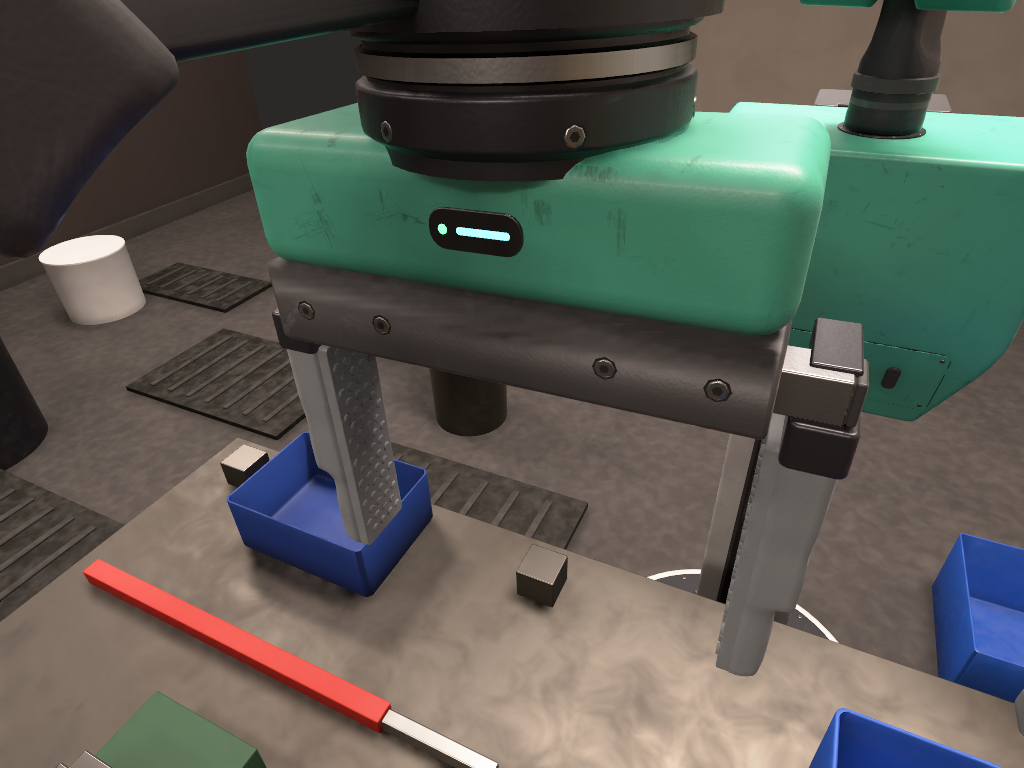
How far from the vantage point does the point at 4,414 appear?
7.519ft

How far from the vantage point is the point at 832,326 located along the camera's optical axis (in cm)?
12.7

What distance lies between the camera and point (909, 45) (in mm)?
575

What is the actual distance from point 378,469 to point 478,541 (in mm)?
702

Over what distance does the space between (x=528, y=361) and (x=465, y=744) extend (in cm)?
65.2

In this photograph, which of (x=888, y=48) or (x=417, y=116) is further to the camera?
(x=888, y=48)

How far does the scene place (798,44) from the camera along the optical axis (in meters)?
5.311

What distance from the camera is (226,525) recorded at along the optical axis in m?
0.919

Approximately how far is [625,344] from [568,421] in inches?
93.35

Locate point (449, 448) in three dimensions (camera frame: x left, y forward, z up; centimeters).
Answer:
(23.3, 236.0, -24.0)

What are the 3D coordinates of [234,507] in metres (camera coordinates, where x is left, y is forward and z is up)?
(0.364, 0.832, -0.162)

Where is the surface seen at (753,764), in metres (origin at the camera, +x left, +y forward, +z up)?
(-0.240, 0.631, -0.379)

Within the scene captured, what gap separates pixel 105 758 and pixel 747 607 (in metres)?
0.705

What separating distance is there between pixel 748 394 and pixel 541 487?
6.877ft

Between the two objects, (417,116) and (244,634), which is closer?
(417,116)

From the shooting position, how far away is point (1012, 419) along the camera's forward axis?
2.399m

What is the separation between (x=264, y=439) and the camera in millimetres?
2439

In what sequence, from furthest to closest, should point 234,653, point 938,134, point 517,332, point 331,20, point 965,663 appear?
point 965,663 → point 234,653 → point 938,134 → point 517,332 → point 331,20

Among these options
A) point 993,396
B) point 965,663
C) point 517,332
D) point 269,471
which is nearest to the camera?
point 517,332

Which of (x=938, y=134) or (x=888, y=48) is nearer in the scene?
(x=888, y=48)

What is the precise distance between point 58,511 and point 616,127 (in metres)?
2.569

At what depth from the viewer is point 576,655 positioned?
73.4 cm

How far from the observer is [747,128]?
4.44 inches
